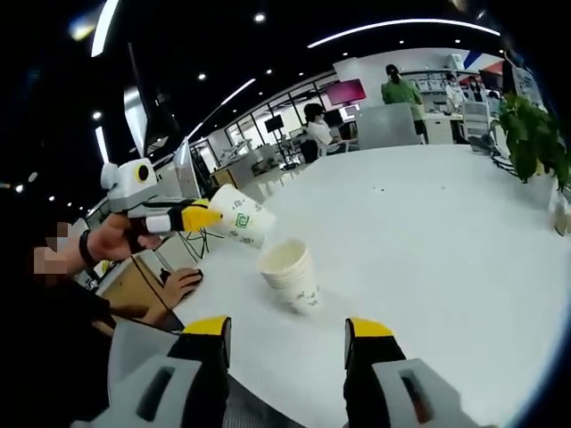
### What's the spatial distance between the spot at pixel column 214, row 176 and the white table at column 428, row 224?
5.63 m

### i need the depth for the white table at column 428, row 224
0.32 m

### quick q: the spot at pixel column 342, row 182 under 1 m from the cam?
yes

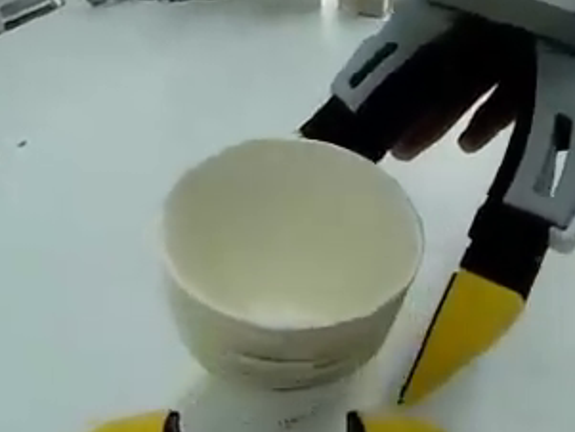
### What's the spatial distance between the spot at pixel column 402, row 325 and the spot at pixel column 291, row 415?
0.08 m

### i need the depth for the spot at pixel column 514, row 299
0.11 m

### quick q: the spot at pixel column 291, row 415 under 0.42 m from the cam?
yes

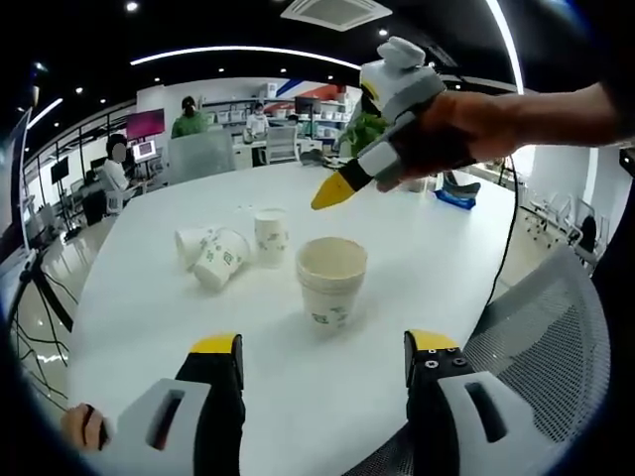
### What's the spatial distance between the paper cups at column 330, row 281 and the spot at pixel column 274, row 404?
0.14 m

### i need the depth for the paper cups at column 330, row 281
0.19 m

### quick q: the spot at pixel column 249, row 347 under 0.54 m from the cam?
yes

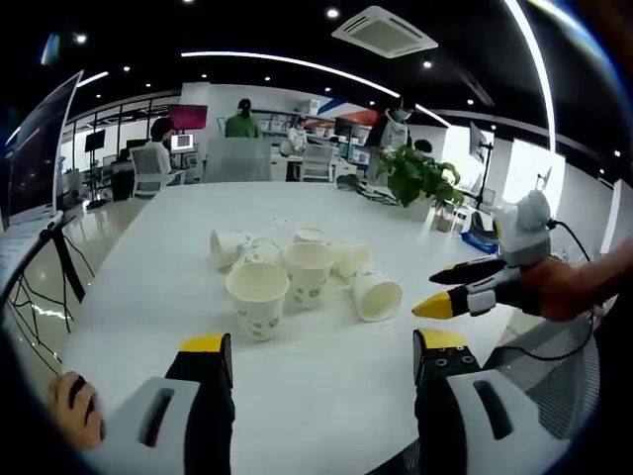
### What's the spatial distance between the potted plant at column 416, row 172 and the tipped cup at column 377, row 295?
0.63 m

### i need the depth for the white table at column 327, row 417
0.16 m

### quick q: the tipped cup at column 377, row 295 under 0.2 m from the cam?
no

